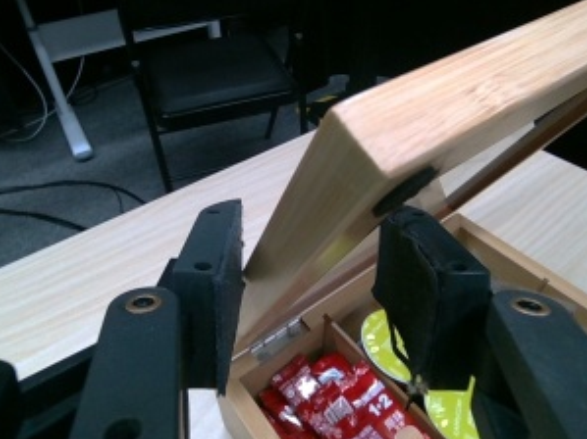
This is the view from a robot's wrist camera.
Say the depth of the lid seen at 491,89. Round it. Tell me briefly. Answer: The lid seen at 491,89 sits about 7 cm away.
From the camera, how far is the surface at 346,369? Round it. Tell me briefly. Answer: Roughly 26 cm.
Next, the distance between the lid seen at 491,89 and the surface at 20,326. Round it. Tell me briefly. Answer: About 41 cm apart.
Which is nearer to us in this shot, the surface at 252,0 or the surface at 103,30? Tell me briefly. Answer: Should be the surface at 252,0.
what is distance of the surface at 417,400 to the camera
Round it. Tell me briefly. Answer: That's 24 cm.
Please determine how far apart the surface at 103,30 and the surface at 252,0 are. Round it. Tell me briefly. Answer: I'd say 108 cm.
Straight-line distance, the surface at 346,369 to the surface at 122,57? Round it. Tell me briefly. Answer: Straight line: 236 cm.
